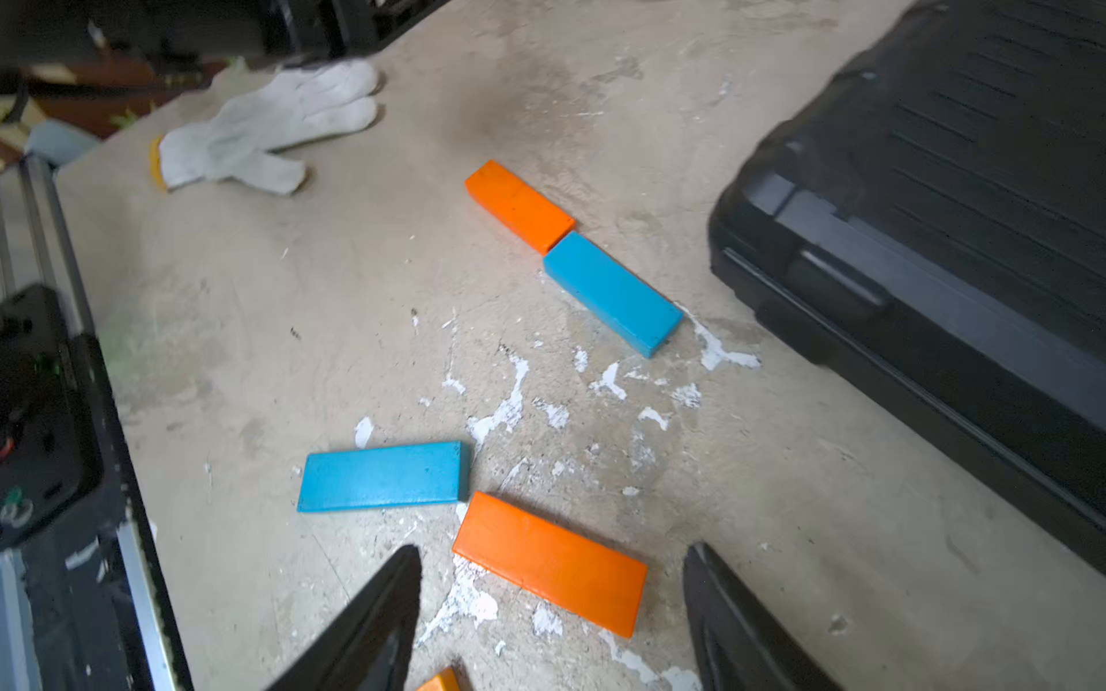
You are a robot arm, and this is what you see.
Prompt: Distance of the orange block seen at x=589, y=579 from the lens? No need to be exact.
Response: 18 centimeters

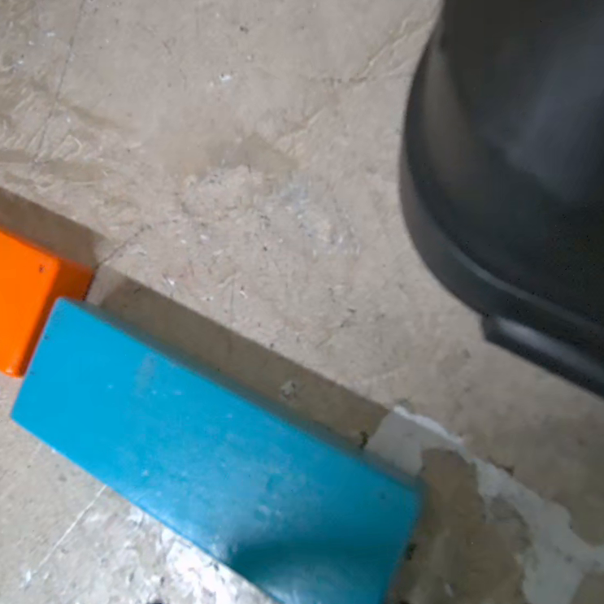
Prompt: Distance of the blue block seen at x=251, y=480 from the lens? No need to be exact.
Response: 11 centimeters

